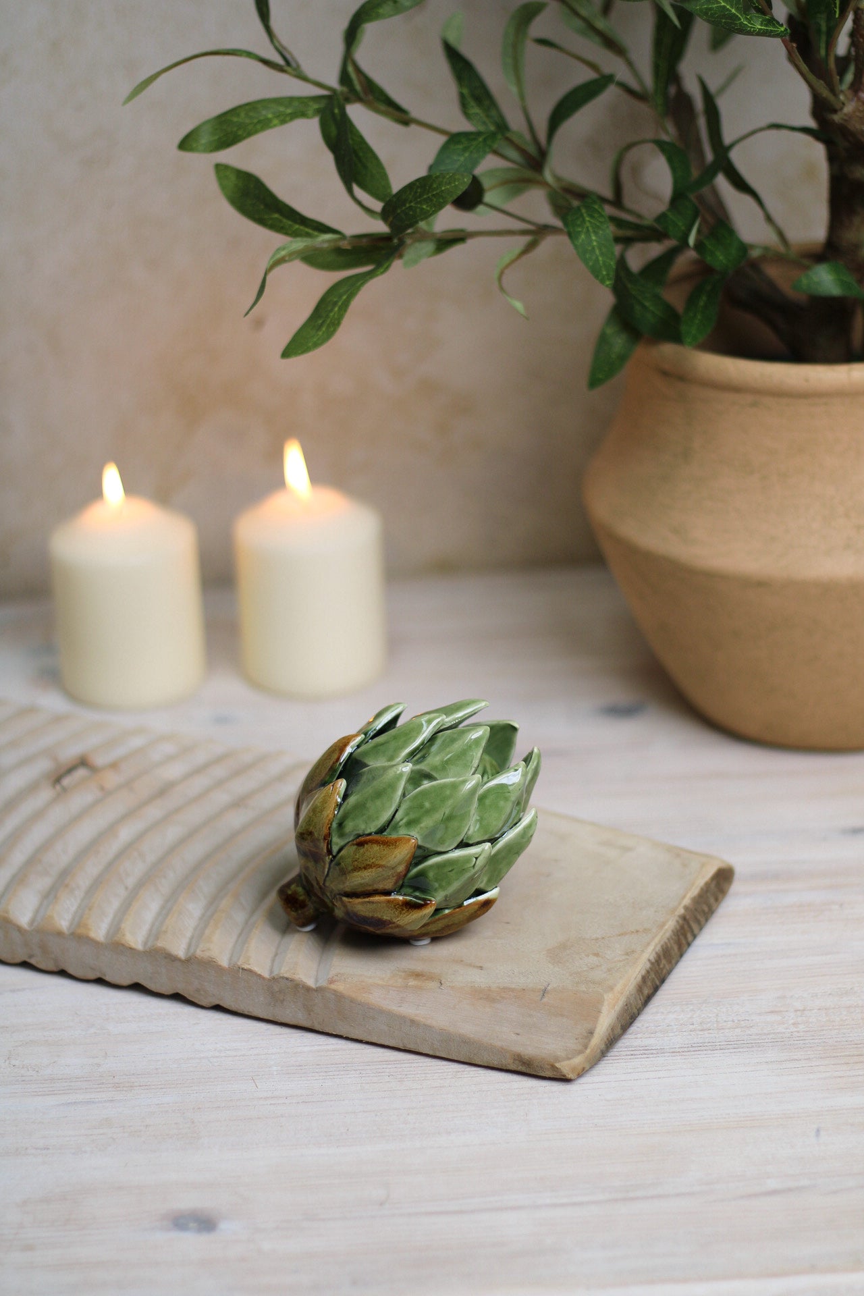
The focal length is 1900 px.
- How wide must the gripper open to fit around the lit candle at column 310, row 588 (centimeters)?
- About 6.9 centimeters
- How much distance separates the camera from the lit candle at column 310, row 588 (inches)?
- About 35.0 inches
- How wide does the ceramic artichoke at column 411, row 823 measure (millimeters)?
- About 77 millimeters
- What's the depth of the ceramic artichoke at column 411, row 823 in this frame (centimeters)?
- About 65.1 centimeters
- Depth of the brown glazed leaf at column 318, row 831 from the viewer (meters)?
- About 0.650 meters
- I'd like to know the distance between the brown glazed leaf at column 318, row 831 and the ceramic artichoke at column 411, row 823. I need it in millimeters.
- About 32 millimeters
